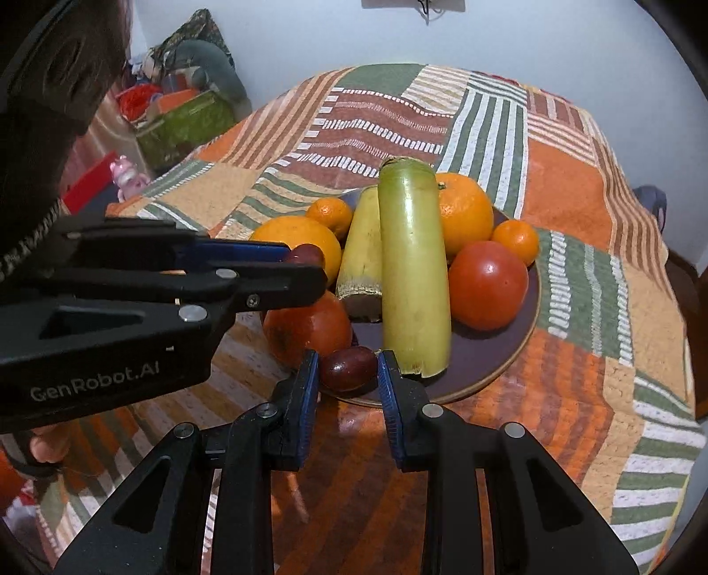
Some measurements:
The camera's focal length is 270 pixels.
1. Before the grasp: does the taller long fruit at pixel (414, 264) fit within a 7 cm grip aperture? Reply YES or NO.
YES
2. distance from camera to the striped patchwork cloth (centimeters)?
9.4 cm
